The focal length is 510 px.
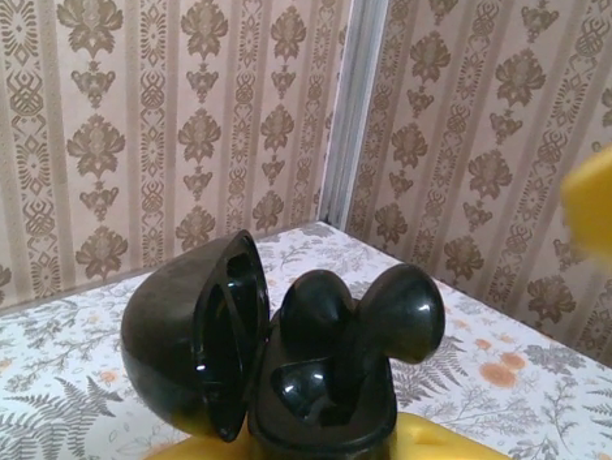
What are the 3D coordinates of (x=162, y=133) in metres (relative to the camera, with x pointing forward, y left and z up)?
(0.642, 0.179, 0.120)

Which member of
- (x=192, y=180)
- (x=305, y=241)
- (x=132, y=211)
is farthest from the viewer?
(x=305, y=241)

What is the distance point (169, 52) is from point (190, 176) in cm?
16.2

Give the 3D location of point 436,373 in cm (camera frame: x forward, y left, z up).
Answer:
(54.8, -14.4, -15.8)

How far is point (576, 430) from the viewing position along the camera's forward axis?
1.621ft

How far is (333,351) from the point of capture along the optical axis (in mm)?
78

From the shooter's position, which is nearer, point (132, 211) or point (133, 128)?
point (133, 128)

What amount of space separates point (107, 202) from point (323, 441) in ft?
2.02

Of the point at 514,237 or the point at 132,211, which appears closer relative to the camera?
the point at 132,211

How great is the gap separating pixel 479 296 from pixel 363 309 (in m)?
0.75

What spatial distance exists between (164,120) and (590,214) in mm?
609

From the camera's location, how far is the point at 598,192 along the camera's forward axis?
0.09 meters

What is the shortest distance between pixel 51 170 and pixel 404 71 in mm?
520

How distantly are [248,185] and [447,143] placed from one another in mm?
307

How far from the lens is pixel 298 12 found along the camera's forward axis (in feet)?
2.38

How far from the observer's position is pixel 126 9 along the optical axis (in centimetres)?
55.6

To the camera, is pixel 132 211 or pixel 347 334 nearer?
pixel 347 334

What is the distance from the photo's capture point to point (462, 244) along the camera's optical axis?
78.1cm

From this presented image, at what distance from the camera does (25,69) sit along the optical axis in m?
0.51

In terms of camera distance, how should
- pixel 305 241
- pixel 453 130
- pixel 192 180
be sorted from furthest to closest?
1. pixel 305 241
2. pixel 453 130
3. pixel 192 180

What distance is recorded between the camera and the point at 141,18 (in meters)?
0.57

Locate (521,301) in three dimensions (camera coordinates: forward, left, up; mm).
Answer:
(732, -316, -105)

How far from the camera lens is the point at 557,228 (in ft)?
2.21
